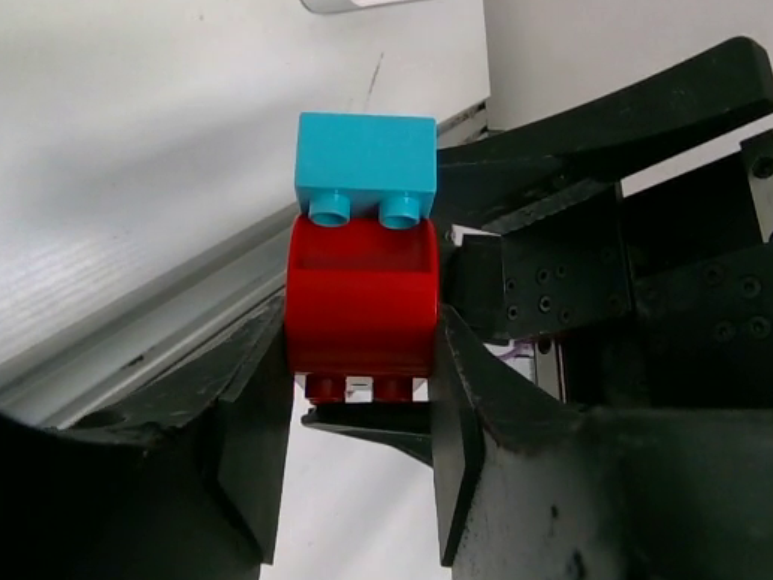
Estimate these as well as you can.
How far is the red lego at (361, 278) from me, looking through this camera? Report lengths in inches. Answer: Approx. 5.2in.
For a two-finger grasp, how wide is the red lego at (361, 278)? Report lengths in inches. Answer: Approx. 1.3in.
Say the depth of the cyan lego at (364, 166). Report lengths in inches. Answer: Approx. 5.2in.
how wide the cyan lego at (364, 166) is? Report lengths in inches. Answer: Approx. 1.2in.
If I drew a straight line from the cyan lego at (364, 166) to the red lego at (361, 278), how long would it be? Report lengths in inches. Answer: Approx. 1.0in.
